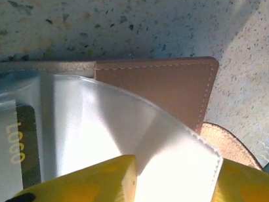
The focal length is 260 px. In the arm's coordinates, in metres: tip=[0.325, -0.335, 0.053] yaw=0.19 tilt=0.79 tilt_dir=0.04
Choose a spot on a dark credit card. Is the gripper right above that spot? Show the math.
Dark credit card: at (22, 142)
Going straight down, the gripper lands at: (170, 168)
Gap right in the image: about -0.037 m
Gap up in the image: about 0.020 m
Image right, in the arm's axes = (cos(yaw), sin(yaw)) = (cos(0.19), sin(0.19)) = (0.982, 0.189)
Image up, in the arm's axes = (-sin(yaw), cos(yaw)) = (-0.189, 0.982)
Move = gap right * image right + gap up * image up = -0.037 * (0.982, 0.189) + 0.020 * (-0.189, 0.982) = (-0.040, 0.013) m
New position = tip + move = (0.325, -0.335) + (-0.040, 0.013) = (0.285, -0.322) m
Distance to move = sqrt((-0.040)^2 + 0.013^2) = 0.042 m
Lined up (within 0.02 m)? 0.042 >= 0.02, so no
